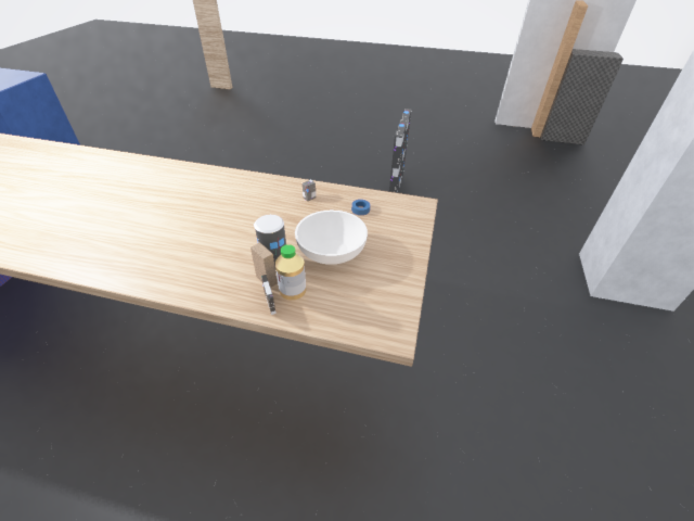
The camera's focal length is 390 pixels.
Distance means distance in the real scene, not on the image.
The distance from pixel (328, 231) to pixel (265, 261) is 24.1 cm.
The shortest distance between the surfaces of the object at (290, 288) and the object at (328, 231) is 4.3 cm.
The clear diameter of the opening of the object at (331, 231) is 16.6 cm.
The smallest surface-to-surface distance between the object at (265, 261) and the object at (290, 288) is 1.1 cm.
